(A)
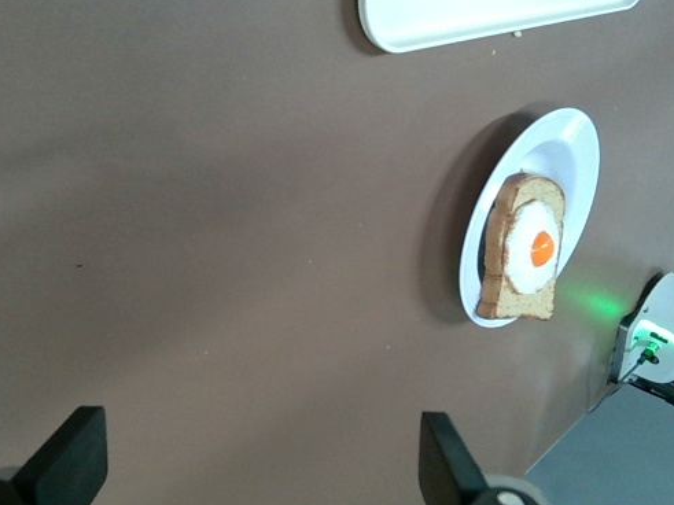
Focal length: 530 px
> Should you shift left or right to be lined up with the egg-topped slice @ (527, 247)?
right
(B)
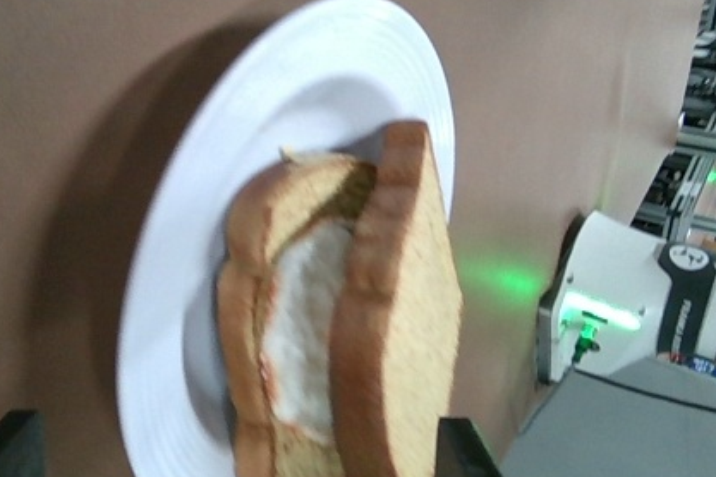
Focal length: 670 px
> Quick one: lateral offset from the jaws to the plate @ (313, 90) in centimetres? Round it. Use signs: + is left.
-2
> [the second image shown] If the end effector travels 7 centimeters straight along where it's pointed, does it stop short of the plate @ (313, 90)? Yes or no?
Yes.
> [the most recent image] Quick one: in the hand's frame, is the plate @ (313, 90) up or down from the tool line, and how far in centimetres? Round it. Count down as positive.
-10
